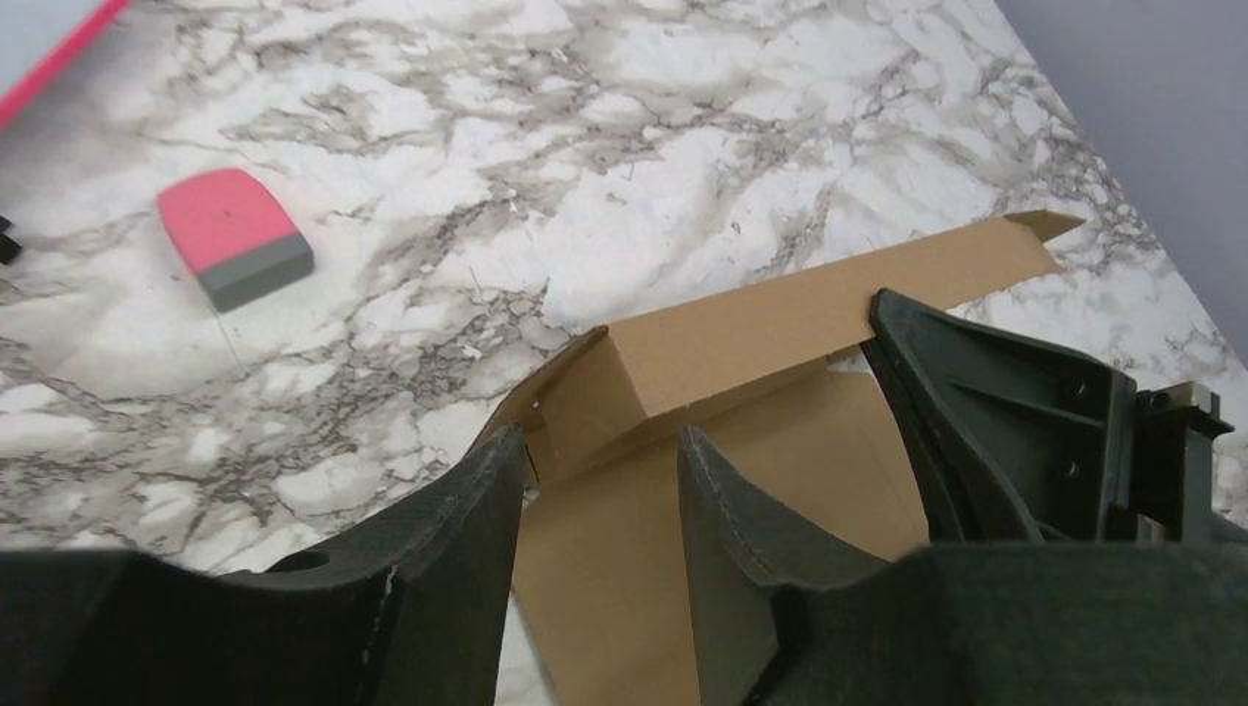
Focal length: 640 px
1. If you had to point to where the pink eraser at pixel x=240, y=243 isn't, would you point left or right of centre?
right
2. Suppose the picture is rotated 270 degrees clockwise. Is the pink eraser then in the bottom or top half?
bottom
